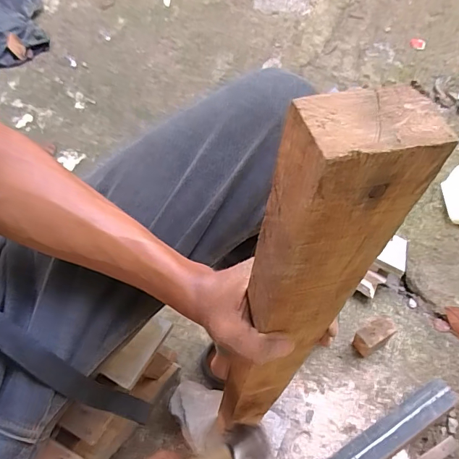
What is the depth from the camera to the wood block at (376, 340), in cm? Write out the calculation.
Edge pixels: (354, 351), (392, 321)
Physical size across the view ≈ 9.0 cm
Size in pixels = √((392 - 354)² + (351 - 321)²) = 48 px
Focal length ≈ 410 px
Distance from the camera = focal length × physical size / size in pixels = 410 × 9.0 / 48 = 76.9 cm
